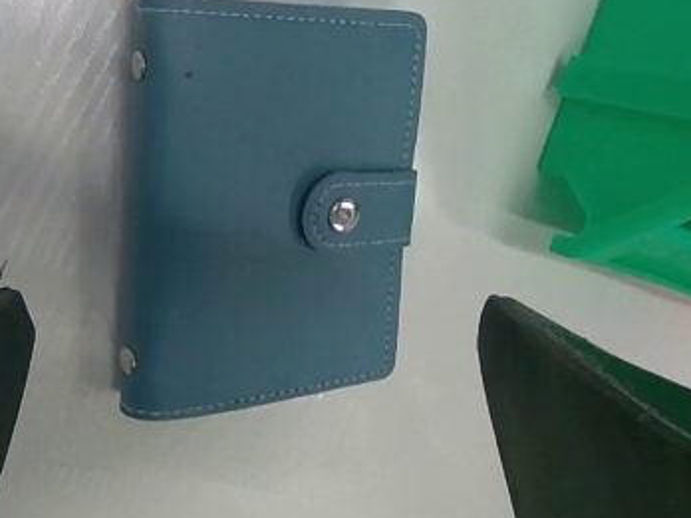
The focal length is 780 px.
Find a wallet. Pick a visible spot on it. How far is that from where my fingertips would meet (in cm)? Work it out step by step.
Where the fingertips would meet: at (245, 301), depth ≈ 15.0 cm
Wallet: at (276, 112), depth ≈ 18.9 cm
Forward = object depth − fingertip depth = 18.9 − 15.0 = 3.9 cm
Right of the fingertips ≈ 0.7 cm
Down from the fingertips ≈ -4.2 cm
Straight-line distance = √(forward² + right² + down²) = √(3.9² + 0.7² + (-4.2)²) = 5.8 cm
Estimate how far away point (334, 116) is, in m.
0.197
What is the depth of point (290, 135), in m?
0.192
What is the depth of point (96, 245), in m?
0.198
